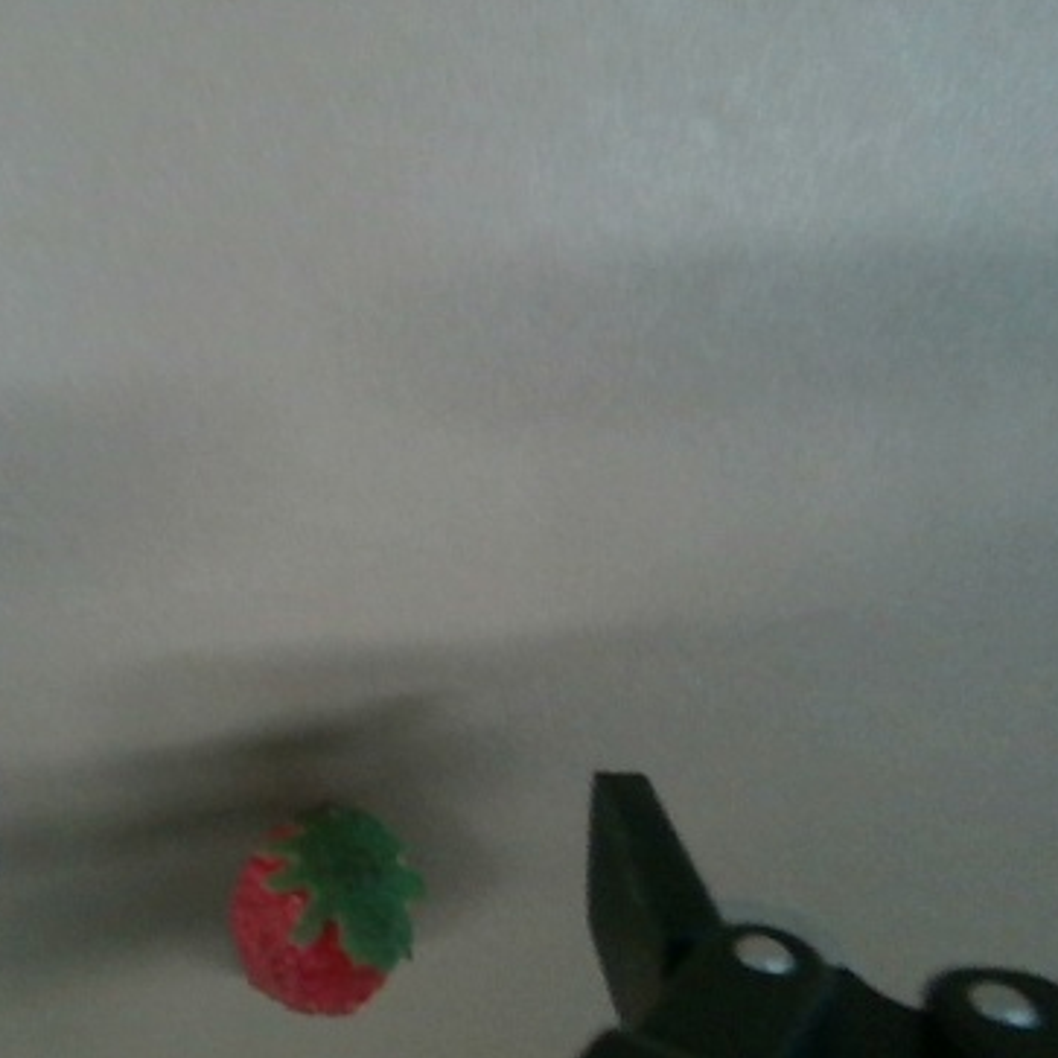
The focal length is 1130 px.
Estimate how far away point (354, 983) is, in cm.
18.5
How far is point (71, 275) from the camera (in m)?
0.193
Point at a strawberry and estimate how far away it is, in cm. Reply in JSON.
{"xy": [330, 887], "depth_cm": 18.6}
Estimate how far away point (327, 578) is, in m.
0.201
